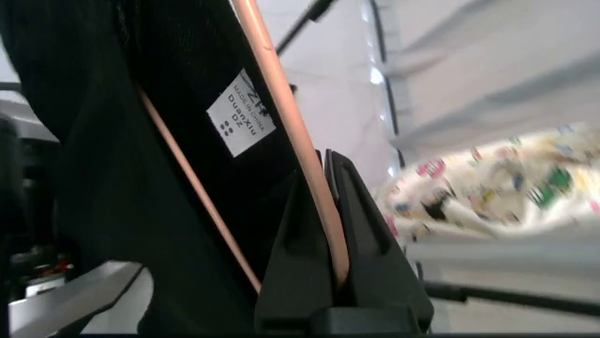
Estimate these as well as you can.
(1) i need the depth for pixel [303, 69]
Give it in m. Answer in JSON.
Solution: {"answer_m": 1.39}
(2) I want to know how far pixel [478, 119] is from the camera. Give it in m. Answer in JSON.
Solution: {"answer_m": 1.24}
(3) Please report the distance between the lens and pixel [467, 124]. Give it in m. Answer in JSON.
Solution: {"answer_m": 1.28}
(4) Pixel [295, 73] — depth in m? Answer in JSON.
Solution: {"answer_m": 1.36}
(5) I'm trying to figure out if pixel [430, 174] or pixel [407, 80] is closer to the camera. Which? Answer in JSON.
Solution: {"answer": "pixel [430, 174]"}
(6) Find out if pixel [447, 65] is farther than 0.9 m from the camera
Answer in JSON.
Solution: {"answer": true}
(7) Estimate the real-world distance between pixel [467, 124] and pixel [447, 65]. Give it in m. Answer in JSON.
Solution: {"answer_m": 0.30}
